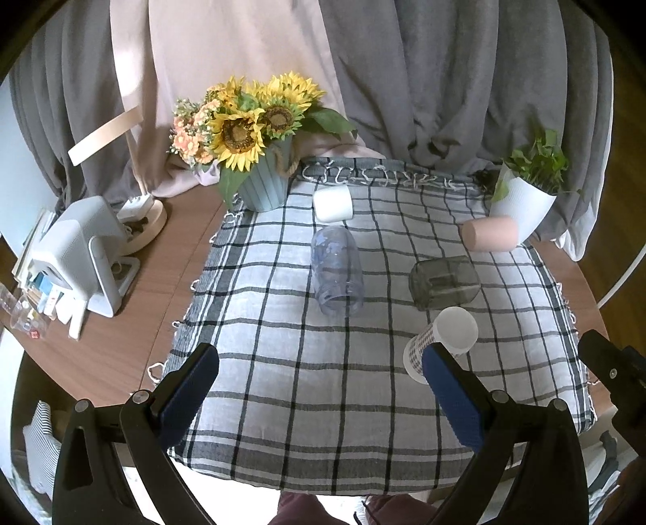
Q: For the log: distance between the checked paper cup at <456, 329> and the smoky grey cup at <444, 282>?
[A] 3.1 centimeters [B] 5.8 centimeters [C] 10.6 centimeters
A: C
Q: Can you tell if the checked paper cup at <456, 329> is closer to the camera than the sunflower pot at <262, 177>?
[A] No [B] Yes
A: B
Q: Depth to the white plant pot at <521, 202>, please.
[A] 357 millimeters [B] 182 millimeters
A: A
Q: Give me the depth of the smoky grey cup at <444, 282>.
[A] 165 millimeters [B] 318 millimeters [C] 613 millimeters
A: B
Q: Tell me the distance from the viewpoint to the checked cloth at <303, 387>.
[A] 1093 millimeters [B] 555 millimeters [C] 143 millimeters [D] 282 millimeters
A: D
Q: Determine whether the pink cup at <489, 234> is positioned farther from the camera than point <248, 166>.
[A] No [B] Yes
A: B
